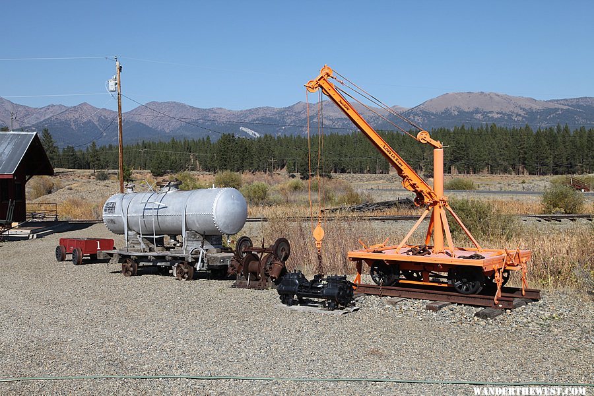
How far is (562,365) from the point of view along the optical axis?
7.61m

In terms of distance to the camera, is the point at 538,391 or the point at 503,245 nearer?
the point at 538,391

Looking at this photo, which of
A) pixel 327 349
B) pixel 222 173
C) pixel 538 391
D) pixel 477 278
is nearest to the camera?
pixel 538 391

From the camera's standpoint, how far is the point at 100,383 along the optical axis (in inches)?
285

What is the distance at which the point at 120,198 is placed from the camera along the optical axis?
18.1 meters

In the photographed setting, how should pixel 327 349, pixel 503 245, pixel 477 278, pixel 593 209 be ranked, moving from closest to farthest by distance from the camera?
pixel 327 349, pixel 477 278, pixel 503 245, pixel 593 209

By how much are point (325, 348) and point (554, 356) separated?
3.05 metres

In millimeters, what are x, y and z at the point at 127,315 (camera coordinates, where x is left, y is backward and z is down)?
(3163, -11367, 2189)

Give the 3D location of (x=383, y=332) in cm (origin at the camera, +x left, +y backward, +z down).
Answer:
(-135, -945, 209)

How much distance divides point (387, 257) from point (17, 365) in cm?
678

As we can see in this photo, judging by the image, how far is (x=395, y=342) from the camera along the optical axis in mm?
8844

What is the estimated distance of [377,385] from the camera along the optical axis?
22.9 feet

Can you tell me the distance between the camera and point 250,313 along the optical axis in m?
11.2

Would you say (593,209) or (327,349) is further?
(593,209)

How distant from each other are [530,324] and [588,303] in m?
2.16

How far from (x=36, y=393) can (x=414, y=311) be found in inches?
253

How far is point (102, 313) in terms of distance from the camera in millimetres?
11516

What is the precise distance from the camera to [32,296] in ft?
45.0

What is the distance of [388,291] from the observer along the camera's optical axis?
12.2 metres

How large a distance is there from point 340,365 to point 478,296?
4373mm

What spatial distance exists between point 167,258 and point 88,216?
2875cm

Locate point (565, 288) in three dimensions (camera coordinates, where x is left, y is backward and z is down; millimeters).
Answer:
(-5658, -12797, 1909)

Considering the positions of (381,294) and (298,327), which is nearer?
(298,327)
